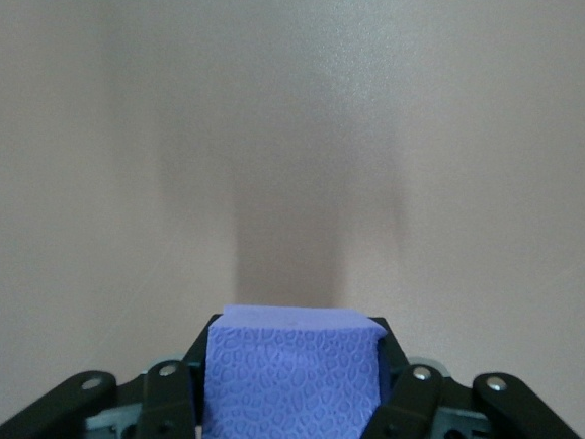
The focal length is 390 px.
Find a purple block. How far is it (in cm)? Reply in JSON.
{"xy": [290, 373], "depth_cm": 12.4}
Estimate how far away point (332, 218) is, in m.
0.238
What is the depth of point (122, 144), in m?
0.249
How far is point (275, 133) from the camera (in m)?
0.243
